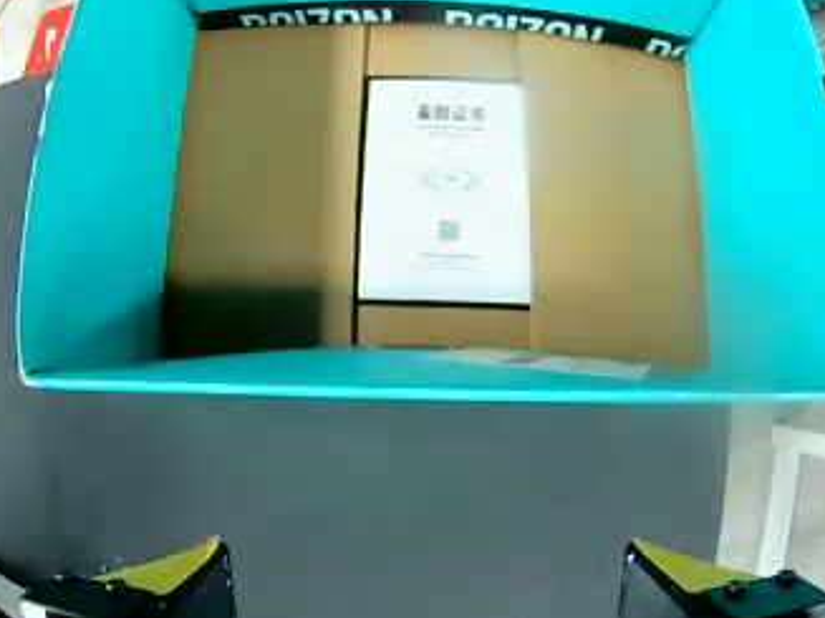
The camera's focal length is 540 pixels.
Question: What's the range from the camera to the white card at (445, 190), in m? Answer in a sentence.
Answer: The white card at (445, 190) has a depth from the camera of 0.347 m.

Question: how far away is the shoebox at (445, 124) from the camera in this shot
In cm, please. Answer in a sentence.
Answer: From the lens, the shoebox at (445, 124) is about 34.7 cm away.

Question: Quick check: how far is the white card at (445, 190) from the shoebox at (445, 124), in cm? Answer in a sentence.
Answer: Taking depth into account, the white card at (445, 190) and the shoebox at (445, 124) are 5.0 cm apart.

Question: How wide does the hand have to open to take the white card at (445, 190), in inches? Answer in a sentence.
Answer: The width across the white card at (445, 190) works out to 4.5 in.

